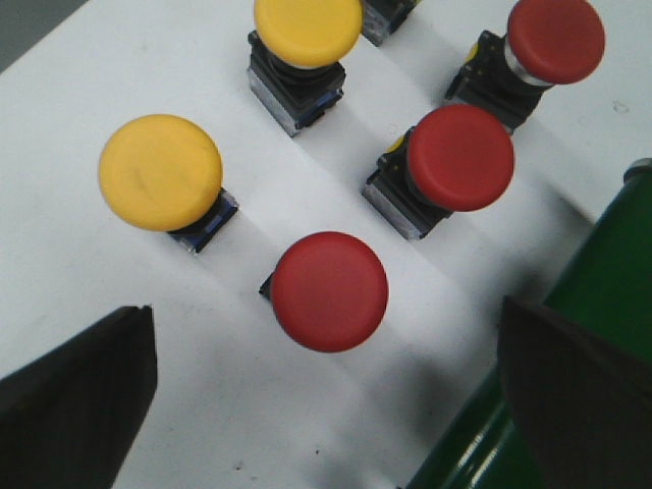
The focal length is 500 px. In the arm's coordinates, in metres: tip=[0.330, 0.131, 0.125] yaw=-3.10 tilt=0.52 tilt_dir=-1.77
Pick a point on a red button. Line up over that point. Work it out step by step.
Red button: at (329, 292)
Going straight down, the gripper lands at: (303, 347)
Error right in the image ≈ 0.008 m
Error up in the image ≈ 0.017 m
Image right, in the arm's axes = (cos(yaw), sin(yaw)) = (cos(-3.10), sin(-3.10)) = (-0.999, -0.042)
Image up, in the arm's axes = (-sin(yaw), cos(yaw)) = (0.042, -0.999)
Move = error right × image right + error up × image up = 0.008 × (-0.999, -0.042) + 0.017 × (0.042, -0.999) = (-0.007, -0.017) m
Goal = tip + move = (0.330, 0.131) + (-0.007, -0.017) = (0.323, 0.114) m
Distance to move = √((-0.007)² + (-0.017)²) = 0.018 m
Lined up to begin with (within 0.02 m)? 0.018 < 0.02, so yes
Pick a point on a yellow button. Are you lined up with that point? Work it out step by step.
Yellow button: at (159, 162)
Going straight down, the gripper lands at: (303, 347)
Error right in the image ≈ -0.049 m
Error up in the image ≈ 0.057 m
Image right, in the arm's axes = (cos(yaw), sin(yaw)) = (cos(-3.10), sin(-3.10)) = (-0.999, -0.042)
Image up, in the arm's axes = (-sin(yaw), cos(yaw)) = (0.042, -0.999)
Move = error right × image right + error up × image up = -0.049 × (-0.999, -0.042) + 0.057 × (0.042, -0.999) = (0.051, -0.055) m
Goal = tip + move = (0.330, 0.131) + (0.051, -0.055) = (0.381, 0.076) m
Distance to move = √(0.051² + (-0.055)²) = 0.075 m
Lined up (within 0.02 m)? 0.075 ≥ 0.02, so no
